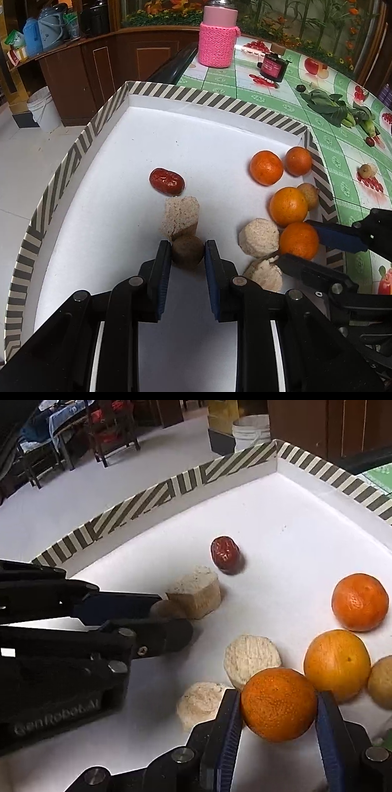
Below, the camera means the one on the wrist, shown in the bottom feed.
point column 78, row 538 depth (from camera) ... 9 inches.
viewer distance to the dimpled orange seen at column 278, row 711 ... 4 inches.
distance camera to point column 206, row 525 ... 9 inches.
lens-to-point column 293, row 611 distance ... 7 inches.
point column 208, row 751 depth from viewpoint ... 3 inches.
